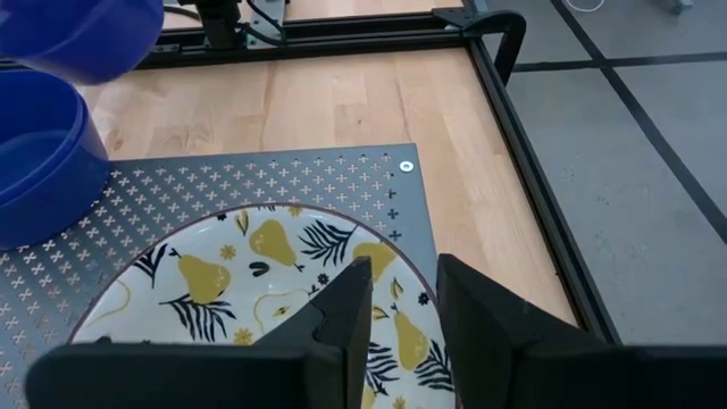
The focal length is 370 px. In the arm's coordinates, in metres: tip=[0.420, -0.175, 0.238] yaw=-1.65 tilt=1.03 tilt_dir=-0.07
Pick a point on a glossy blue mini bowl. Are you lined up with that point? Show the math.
Glossy blue mini bowl: pixel (53, 159)
Where the gripper would land if lowered vertically: (393, 319)
Gap right in the image ≈ -0.183 m
Gap up in the image ≈ 0.091 m
Image right, in the arm's axes = (cos(yaw), sin(yaw)) = (cos(-1.65), sin(-1.65)) = (-0.079, -0.997)
Image up, in the arm's axes = (-sin(yaw), cos(yaw)) = (0.997, -0.079)
Move = gap right × image right + gap up × image up = -0.183 × (-0.079, -0.997) + 0.091 × (0.997, -0.079) = (0.105, 0.175) m
Target = tip + move = (0.420, -0.175) + (0.105, 0.175) = (0.525, 0.000) m
Distance to move = √(0.105² + 0.175²) = 0.204 m
Lined up (within 0.02 m)? 0.204 ≥ 0.02, so no
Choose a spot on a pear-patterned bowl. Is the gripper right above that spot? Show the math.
Pear-patterned bowl: pixel (223, 280)
Where the gripper would land if lowered vertically: (393, 319)
Gap right in the image ≈ -0.068 m
Gap up in the image ≈ 0.016 m
Image right, in the arm's axes = (cos(yaw), sin(yaw)) = (cos(-1.65), sin(-1.65)) = (-0.079, -0.997)
Image up, in the arm's axes = (-sin(yaw), cos(yaw)) = (0.997, -0.079)
Move = gap right × image right + gap up × image up = -0.068 × (-0.079, -0.997) + 0.016 × (0.997, -0.079) = (0.021, 0.067) m
Target = tip + move = (0.420, -0.175) + (0.021, 0.067) = (0.441, -0.108) m
Distance to move = √(0.021² + 0.067²) = 0.070 m
Lined up (within 0.02 m)? 0.070 ≥ 0.02, so no
